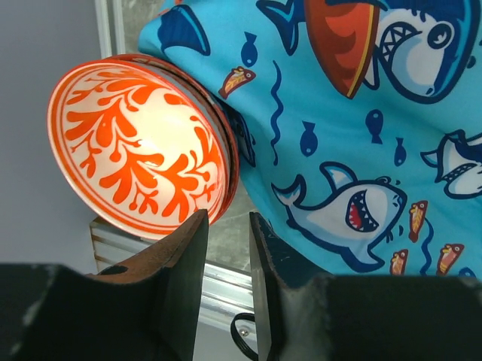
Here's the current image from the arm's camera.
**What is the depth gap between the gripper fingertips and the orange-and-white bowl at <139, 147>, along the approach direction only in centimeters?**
7.3

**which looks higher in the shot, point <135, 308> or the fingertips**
the fingertips

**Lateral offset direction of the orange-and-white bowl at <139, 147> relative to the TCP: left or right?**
left

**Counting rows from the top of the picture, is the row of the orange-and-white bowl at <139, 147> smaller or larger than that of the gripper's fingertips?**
smaller

